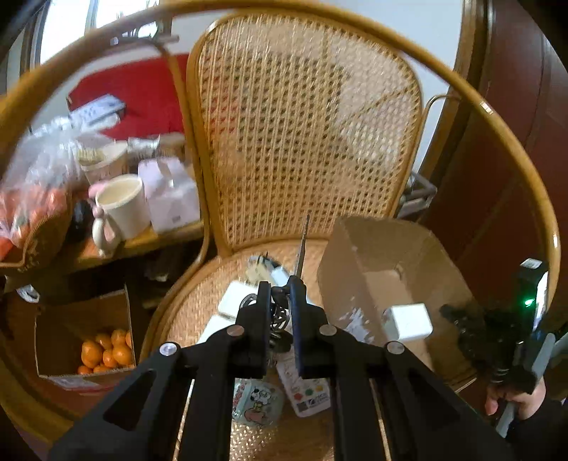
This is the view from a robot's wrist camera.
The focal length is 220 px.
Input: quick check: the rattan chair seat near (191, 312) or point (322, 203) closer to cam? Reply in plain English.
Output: The nearer one is the rattan chair seat near (191, 312).
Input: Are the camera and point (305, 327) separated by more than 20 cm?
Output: No.
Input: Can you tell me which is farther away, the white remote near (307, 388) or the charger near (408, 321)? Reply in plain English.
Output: The charger, by depth.
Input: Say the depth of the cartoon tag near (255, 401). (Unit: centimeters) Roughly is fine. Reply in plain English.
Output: It's roughly 16 cm from the lens.
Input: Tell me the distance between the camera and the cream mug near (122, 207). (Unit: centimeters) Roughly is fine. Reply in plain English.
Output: Approximately 29 cm.
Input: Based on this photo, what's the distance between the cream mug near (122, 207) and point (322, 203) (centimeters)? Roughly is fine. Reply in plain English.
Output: approx 34 cm
